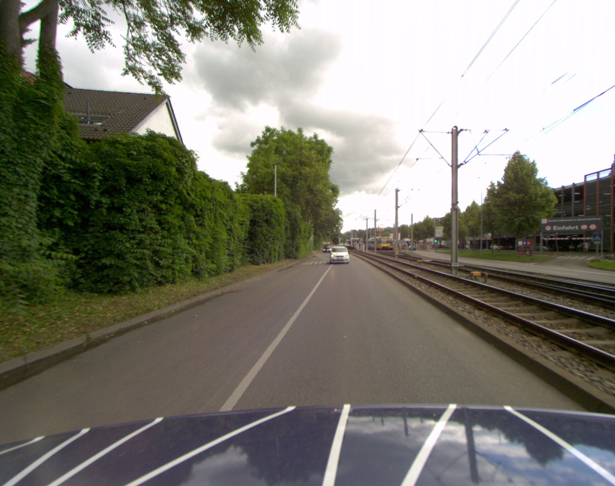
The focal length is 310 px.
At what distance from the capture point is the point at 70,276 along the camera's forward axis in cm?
844

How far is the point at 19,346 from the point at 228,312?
3925 millimetres

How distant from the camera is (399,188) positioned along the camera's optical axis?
3187 cm

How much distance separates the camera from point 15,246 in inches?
252

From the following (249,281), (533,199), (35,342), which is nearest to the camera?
(35,342)

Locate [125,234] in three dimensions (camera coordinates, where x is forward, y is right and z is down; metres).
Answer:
(9.22, -4.82, -0.21)

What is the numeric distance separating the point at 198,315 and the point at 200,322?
0.70 metres

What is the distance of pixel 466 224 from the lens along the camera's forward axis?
172ft

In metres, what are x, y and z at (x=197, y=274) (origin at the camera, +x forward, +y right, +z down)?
(11.98, -3.86, 1.16)

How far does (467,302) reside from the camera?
7404 millimetres

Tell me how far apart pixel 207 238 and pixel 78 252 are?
3903 millimetres

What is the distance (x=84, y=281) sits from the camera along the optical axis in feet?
30.2

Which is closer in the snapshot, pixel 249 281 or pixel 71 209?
pixel 71 209

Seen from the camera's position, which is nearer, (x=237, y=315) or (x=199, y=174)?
(x=237, y=315)

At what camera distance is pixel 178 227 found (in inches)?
411

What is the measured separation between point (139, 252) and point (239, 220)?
735cm

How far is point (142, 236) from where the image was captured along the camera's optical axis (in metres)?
9.14

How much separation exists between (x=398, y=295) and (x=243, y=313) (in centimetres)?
486

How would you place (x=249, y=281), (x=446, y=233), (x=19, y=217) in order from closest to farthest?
(x=19, y=217) → (x=249, y=281) → (x=446, y=233)

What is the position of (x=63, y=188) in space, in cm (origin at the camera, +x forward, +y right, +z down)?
(812, -557, -126)

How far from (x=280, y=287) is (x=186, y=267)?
12.3 ft

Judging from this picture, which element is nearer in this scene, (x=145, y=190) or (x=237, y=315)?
(x=237, y=315)

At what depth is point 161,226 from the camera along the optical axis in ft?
31.2
